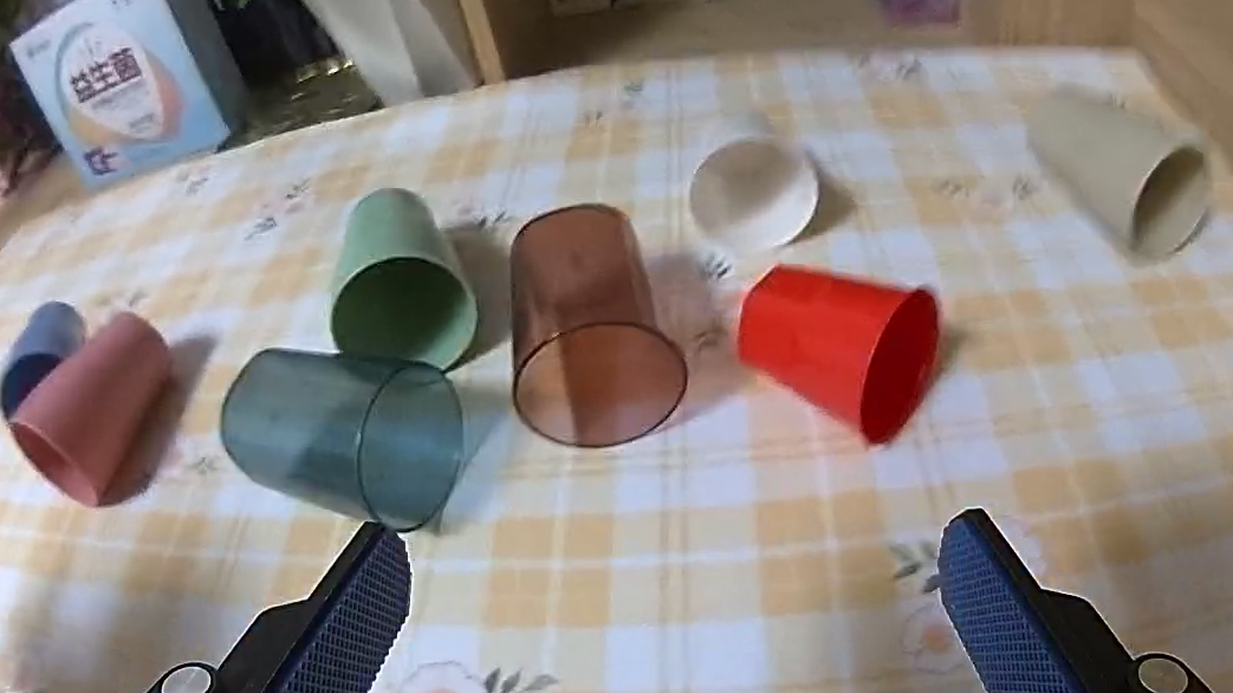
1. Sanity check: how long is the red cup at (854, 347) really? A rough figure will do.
8 cm
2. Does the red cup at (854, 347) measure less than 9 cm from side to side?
yes
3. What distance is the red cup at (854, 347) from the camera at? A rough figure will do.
26 cm
